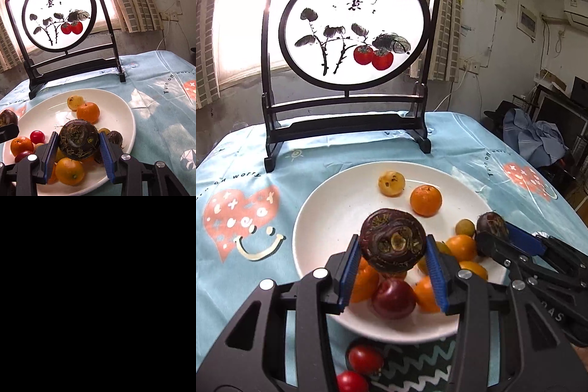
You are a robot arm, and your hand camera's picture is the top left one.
Along the optical axis, what's the offset from the cherry tomato @ (37, 137) to the surface at (165, 50) in centimeters?

Approximately 69.5 centimetres

quick q: the surface at (85, 127) under 7 centimetres from the cam?

No

what depth is the surface at (54, 42) at
[centimeters]

Approximately 38.7 centimetres

Which of the surface at (73, 97) and the surface at (8, 150) is at the greater distance from the camera?

The surface at (73, 97)

